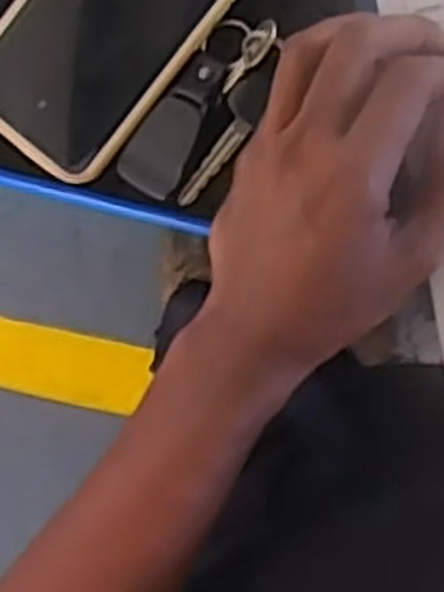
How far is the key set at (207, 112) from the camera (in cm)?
43.1
